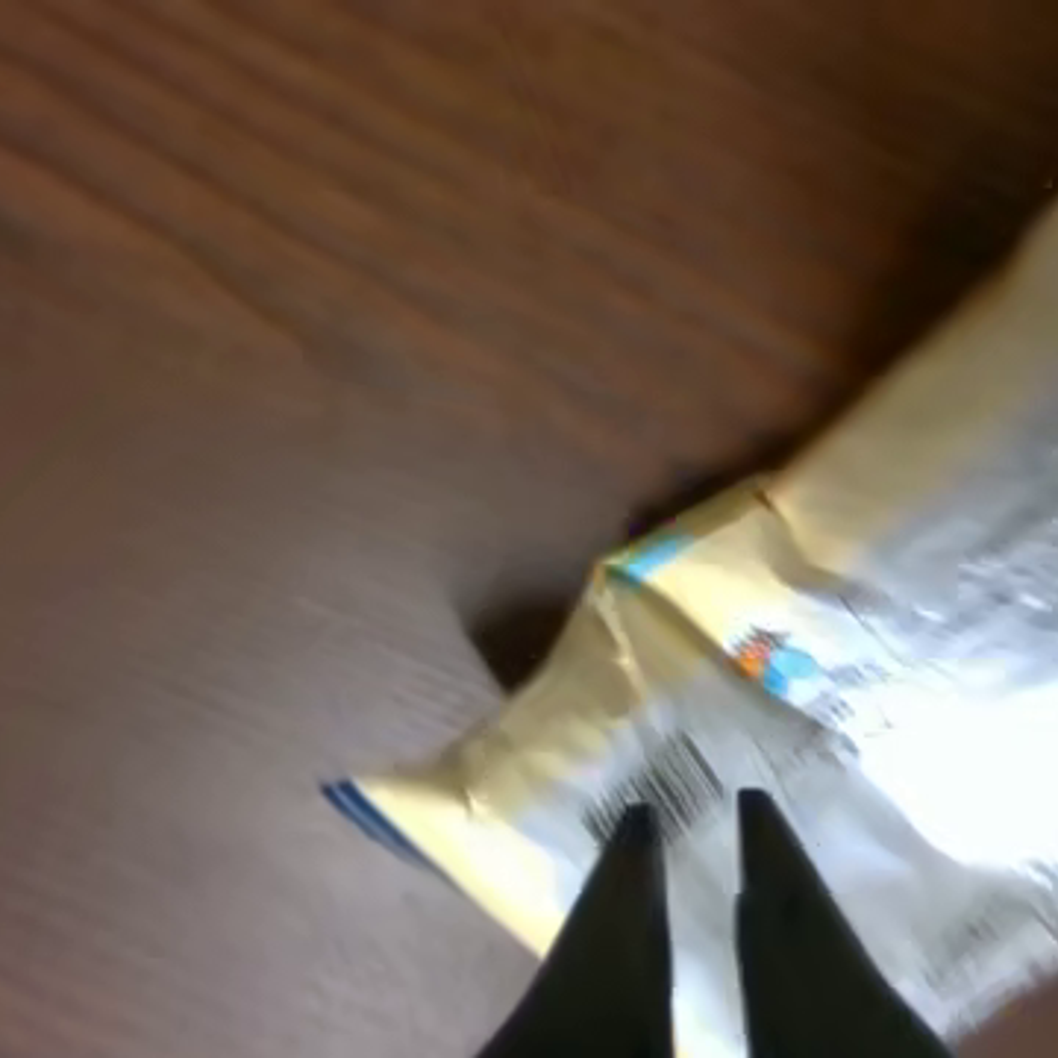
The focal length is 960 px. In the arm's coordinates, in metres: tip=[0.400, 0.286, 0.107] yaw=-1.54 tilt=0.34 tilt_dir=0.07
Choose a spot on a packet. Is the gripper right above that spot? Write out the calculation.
Packet: pixel (1033, 633)
Spot straight below the gripper: (676, 674)
Offset right in the picture ≈ 0.067 m
Offset up in the picture ≈ 0.007 m
Picture right, in the arm's axes = (cos(yaw), sin(yaw)) = (cos(-1.54), sin(-1.54)) = (0.031, -1.000)
Picture up, in the arm's axes = (-sin(yaw), cos(yaw)) = (1.000, 0.031)
Move = offset right · picture right + offset up · picture up = 0.067 · (0.031, -1.000) + 0.007 · (1.000, 0.031) = (0.009, -0.067) m
New position = tip + move = (0.400, 0.286) + (0.009, -0.067) = (0.409, 0.219) m
Length of the move = √(0.009² + (-0.067)²) = 0.068 m
Lined up (within 0.02 m)? 0.068 ≥ 0.02, so no
